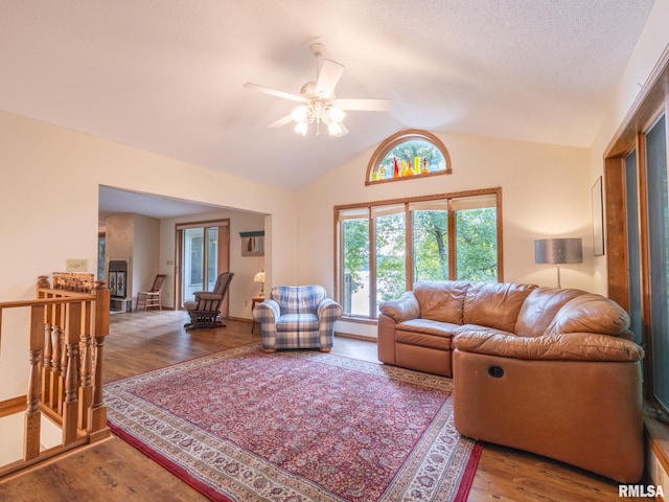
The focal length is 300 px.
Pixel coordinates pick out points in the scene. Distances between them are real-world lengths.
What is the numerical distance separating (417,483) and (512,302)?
2.37 meters

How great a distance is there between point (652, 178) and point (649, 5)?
103cm

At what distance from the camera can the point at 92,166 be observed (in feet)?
10.1

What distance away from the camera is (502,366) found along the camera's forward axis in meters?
1.88

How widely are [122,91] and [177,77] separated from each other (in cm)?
50

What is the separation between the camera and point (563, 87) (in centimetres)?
235

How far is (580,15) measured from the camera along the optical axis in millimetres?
1643

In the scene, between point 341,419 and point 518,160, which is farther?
point 518,160

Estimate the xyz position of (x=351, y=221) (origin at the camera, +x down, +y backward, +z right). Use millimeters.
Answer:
(-503, -5129, 291)

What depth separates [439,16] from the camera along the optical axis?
6.27ft

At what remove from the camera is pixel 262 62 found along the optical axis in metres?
2.77

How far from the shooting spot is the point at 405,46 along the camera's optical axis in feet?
7.71

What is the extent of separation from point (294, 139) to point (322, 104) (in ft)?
5.56

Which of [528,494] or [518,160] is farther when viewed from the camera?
[518,160]

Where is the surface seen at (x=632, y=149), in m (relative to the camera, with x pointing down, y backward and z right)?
(-0.78, -2.32, 2.28)

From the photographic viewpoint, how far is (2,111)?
2566 mm

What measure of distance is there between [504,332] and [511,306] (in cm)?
30

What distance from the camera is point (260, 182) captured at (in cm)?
496

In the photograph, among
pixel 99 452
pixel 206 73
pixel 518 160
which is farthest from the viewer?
pixel 518 160

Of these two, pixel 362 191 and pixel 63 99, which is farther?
pixel 362 191

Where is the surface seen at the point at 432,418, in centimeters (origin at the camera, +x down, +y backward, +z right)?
(128, -232, 75)

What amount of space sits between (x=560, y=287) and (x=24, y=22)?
5.31 metres

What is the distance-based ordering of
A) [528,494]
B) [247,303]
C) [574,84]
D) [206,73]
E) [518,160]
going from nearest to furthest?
[528,494], [574,84], [206,73], [518,160], [247,303]
